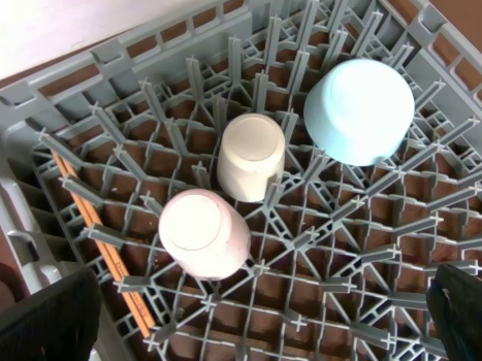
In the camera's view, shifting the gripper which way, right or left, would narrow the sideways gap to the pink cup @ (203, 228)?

left

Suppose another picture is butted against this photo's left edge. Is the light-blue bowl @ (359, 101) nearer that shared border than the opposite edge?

no

